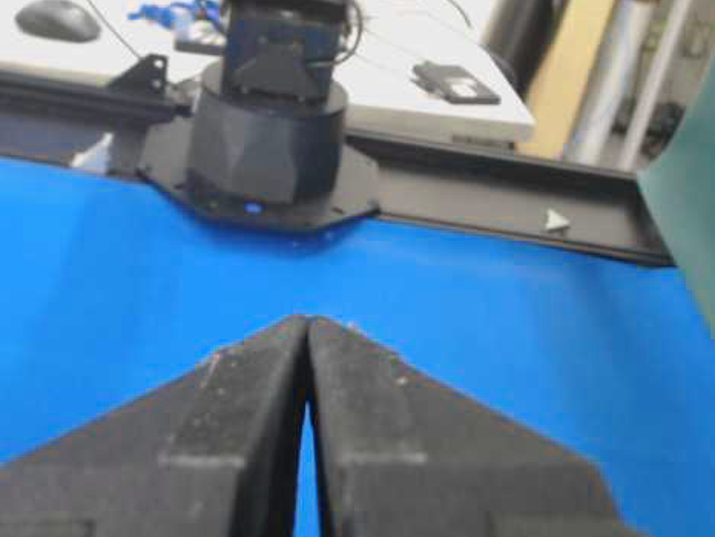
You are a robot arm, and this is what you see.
(1) How do the point at x=461, y=235 and the point at x=244, y=329 compare, which is closer to the camera?
Solution: the point at x=244, y=329
(2) Estimate the distance from the camera to the point at x=11, y=34. Measure in centimetres.
Solution: roughly 112.4 cm
(3) Relative to the camera, is the point at x=582, y=365 farther off than the point at x=660, y=74?
Solution: no
(4) How far off is the point at x=617, y=295 from the point at x=296, y=194, in centimetres?
Solution: roughly 26.4 cm
